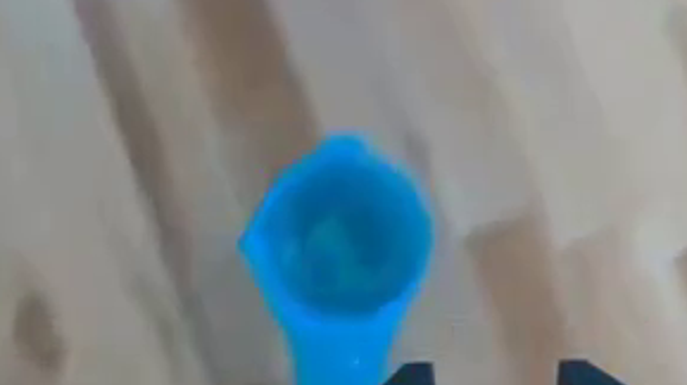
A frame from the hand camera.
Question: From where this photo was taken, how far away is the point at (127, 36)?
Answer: ~385 millimeters

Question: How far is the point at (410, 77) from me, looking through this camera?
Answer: ~375 millimeters

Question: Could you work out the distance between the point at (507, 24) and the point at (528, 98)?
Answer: ~38 millimeters

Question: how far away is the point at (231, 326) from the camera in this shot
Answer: ~359 millimeters

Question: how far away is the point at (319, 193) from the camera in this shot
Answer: ~345 millimeters

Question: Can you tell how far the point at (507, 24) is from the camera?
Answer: ~377 millimeters

